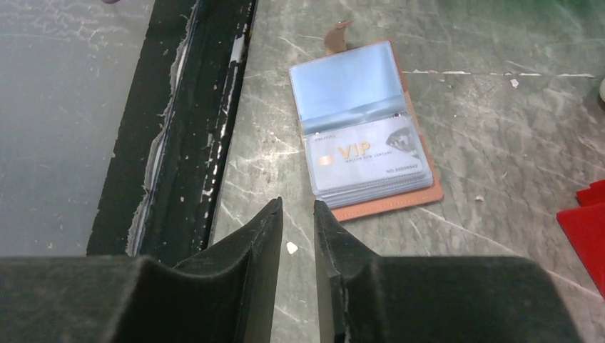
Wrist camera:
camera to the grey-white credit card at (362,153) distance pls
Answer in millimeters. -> 261 mm or so.
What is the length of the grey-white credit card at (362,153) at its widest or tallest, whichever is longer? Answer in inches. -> That's around 3.7 in.
